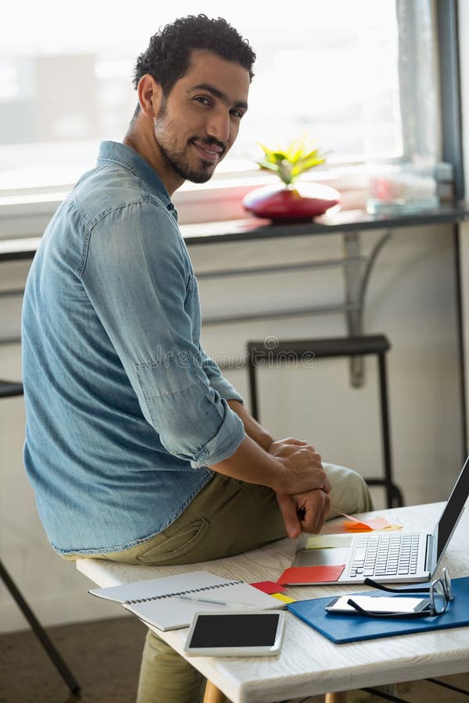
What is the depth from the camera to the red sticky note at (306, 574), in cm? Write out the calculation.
Opposite edges: (280, 576), (341, 575)
True size across the line of sight ≈ 8.8 cm
Apparent size = sqrt((341 - 280)^2 + (576 - 575)^2) = 61 px
Focal length ≈ 2170 px
Distance = focal length * true size / apparent size = 2170 * 8.8 / 61 = 313.0 cm
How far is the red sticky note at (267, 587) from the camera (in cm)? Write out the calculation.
Opposite edges: (249, 583), (284, 591)
True size across the line of sight ≈ 5.1 cm
Apparent size = sqrt((284 - 249)^2 + (591 - 583)^2) = 36 px
Distance = focal length * true size / apparent size = 2170 * 5.1 / 36 = 307.4 cm
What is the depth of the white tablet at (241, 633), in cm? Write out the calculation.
Opposite edges: (187, 636), (283, 633)
True size across the line of sight ≈ 12.8 cm
Apparent size = sqrt((283 - 187)^2 + (636 - 633)^2) = 96 px
Distance = focal length * true size / apparent size = 2170 * 12.8 / 96 = 289.3 cm
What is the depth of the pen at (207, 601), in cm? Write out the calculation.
Opposite edges: (176, 597), (231, 605)
True size across the line of sight ≈ 7.7 cm
Apparent size = sqrt((231 - 176)^2 + (605 - 597)^2) = 56 px
Distance = focal length * true size / apparent size = 2170 * 7.7 / 56 = 298.4 cm
